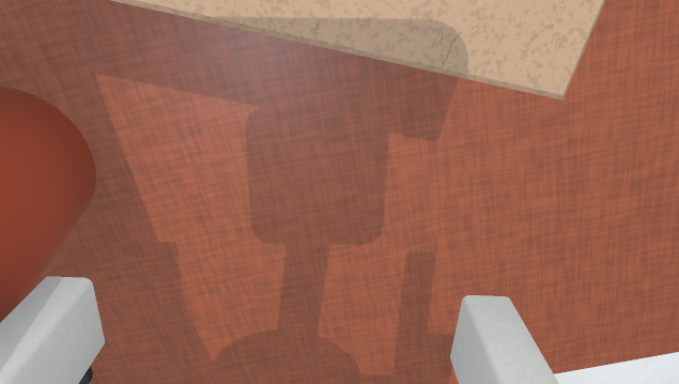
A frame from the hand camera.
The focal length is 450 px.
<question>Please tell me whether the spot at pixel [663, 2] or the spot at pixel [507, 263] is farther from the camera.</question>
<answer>The spot at pixel [507, 263] is the farther one.</answer>
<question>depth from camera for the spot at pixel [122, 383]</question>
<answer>0.184m from the camera.</answer>
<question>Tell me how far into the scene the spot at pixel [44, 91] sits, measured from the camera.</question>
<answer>Depth: 0.137m.</answer>
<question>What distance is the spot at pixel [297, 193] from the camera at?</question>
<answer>Its depth is about 0.156m.</answer>
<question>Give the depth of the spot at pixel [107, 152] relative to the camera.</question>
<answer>About 0.146m.</answer>
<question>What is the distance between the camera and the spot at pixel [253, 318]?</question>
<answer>Its depth is about 0.175m.</answer>
